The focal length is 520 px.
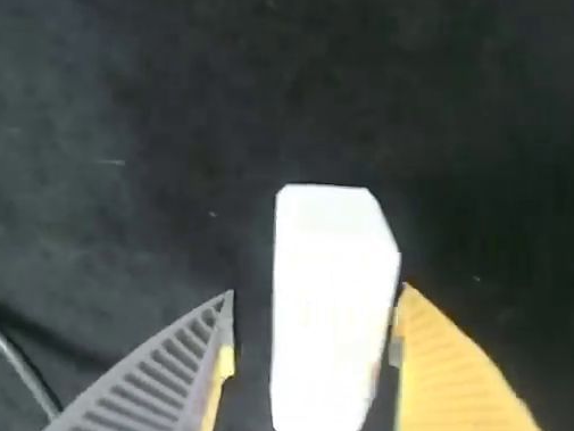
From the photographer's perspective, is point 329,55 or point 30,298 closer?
point 329,55

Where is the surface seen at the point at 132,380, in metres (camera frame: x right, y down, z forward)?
(-0.028, 0.030, 0.093)

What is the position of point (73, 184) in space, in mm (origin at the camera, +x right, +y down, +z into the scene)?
(-49, -7, 117)

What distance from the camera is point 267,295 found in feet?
0.414

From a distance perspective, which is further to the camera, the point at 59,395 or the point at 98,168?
the point at 59,395

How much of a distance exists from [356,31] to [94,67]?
0.178ft

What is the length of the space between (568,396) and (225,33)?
12.3cm

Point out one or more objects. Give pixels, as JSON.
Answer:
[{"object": "white outlet socket", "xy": [331, 304]}]

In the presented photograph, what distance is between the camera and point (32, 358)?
134 millimetres

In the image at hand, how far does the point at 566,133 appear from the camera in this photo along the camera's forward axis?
11.1cm

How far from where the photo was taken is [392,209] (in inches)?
4.64

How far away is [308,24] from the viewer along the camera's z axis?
4.09 inches

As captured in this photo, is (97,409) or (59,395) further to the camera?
(59,395)

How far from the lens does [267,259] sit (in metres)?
0.123

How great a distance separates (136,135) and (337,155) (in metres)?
0.044

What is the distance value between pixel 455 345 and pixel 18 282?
0.338 ft

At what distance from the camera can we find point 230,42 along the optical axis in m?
0.105

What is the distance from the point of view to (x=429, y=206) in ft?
0.385
